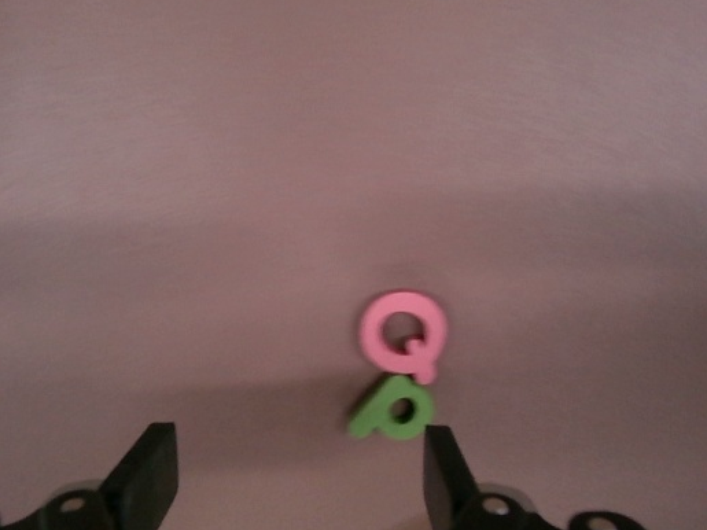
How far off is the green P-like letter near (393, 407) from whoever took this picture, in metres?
0.217 m
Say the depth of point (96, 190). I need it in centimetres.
20.3 cm
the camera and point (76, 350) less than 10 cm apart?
No
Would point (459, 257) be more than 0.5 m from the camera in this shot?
No
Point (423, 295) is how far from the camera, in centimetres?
20.5 cm
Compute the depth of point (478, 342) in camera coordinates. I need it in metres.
0.214 m
